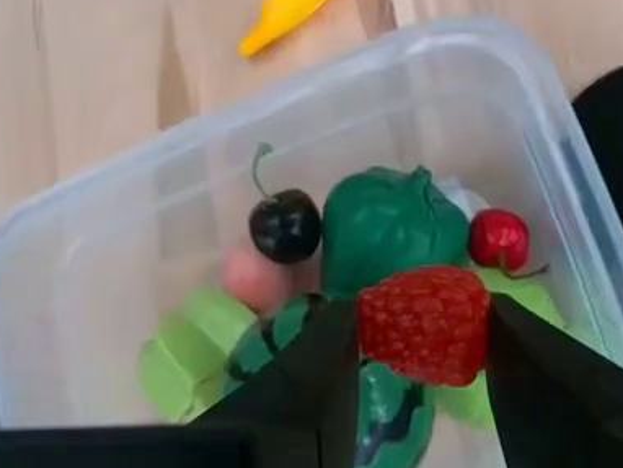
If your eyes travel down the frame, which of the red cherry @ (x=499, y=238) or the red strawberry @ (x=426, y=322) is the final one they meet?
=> the red strawberry
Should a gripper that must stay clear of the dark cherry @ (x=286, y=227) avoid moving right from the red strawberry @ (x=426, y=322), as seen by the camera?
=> no
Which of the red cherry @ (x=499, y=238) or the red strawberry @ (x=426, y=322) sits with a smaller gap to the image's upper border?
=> the red cherry
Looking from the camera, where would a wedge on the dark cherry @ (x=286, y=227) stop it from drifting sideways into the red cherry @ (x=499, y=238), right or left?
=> right
